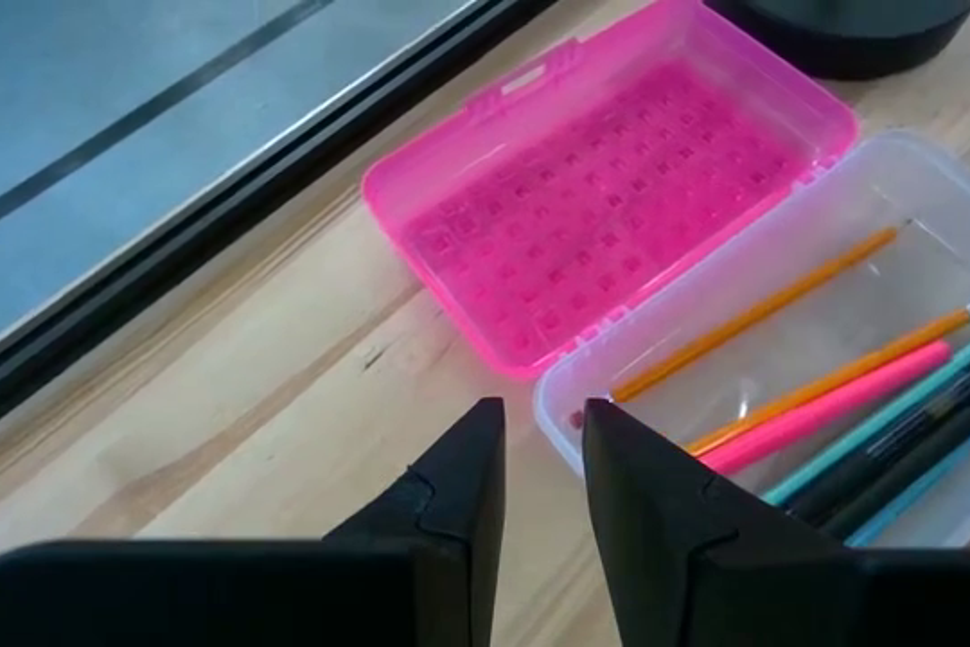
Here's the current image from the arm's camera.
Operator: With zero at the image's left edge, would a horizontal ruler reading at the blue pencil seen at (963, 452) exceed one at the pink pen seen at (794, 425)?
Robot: yes
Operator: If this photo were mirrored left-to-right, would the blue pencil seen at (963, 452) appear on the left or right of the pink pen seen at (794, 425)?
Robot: left
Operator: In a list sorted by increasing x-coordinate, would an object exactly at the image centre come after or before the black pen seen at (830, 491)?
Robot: before
